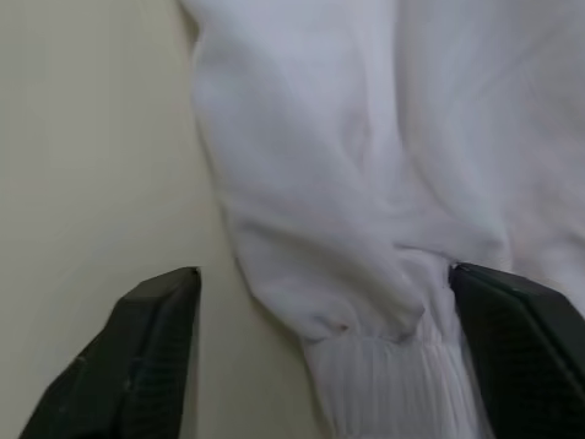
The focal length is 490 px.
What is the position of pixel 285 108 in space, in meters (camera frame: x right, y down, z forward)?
(-0.002, -0.022, 0.097)

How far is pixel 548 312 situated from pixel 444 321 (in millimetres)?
23

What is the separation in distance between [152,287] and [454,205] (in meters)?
0.062

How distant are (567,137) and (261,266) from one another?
6.9cm

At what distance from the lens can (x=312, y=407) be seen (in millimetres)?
101

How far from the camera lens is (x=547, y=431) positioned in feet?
0.220

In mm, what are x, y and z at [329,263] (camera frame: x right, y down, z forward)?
(7, 8, 94)

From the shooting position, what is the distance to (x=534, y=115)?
104 mm

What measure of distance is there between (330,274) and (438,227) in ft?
0.083

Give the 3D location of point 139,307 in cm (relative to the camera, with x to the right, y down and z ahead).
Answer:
(-2.4, 1.4, 7.6)

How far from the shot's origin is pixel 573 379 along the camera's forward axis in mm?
63

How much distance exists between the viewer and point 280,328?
0.338 ft

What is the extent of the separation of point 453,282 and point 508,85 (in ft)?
0.146

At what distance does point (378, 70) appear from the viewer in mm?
107

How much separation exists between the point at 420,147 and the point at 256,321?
5.1 centimetres

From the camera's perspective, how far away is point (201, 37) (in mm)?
105

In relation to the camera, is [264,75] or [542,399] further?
[264,75]

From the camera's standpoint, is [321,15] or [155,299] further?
[321,15]

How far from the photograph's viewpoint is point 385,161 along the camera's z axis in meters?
0.104

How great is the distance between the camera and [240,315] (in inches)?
4.03
